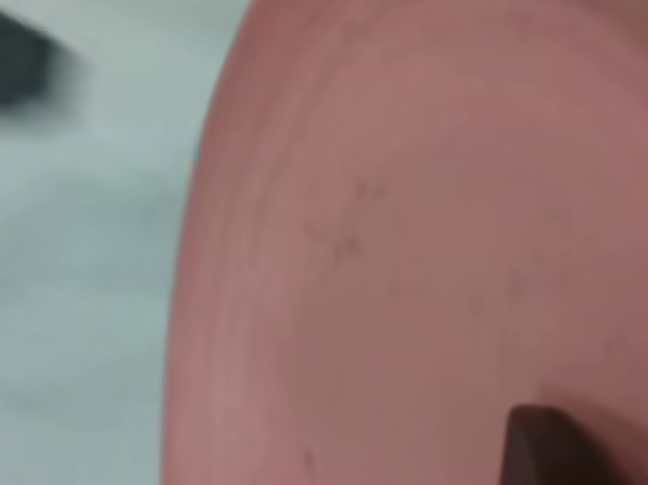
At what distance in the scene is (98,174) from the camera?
51.6cm

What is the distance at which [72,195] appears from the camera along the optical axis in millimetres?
521

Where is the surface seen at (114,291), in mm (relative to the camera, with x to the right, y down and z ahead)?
(-121, 28, 467)

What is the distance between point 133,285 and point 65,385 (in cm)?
6.7

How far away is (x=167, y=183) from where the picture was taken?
47.9 cm

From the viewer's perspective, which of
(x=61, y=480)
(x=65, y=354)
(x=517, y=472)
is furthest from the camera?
(x=65, y=354)

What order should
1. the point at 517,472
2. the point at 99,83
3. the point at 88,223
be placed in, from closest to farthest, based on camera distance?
the point at 517,472
the point at 88,223
the point at 99,83

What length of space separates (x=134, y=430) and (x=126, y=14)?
0.924 ft

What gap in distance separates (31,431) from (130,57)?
9.76 inches

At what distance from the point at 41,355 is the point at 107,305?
5.2cm

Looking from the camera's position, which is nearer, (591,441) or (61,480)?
(591,441)

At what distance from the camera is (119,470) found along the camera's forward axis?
0.41 meters

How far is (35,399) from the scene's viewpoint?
1.507ft

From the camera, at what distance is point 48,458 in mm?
435

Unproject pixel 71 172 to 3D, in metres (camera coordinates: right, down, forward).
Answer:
(-0.164, -0.046, 0.531)

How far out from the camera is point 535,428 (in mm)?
119

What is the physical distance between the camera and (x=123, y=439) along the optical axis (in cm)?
41.5

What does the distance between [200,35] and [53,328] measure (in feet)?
0.65

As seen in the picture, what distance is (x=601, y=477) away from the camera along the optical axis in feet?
0.35

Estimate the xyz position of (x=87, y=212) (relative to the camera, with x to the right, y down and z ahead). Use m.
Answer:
(-0.147, -0.019, 0.506)

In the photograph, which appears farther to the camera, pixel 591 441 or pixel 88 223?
pixel 88 223

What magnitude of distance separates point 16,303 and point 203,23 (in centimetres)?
20.8
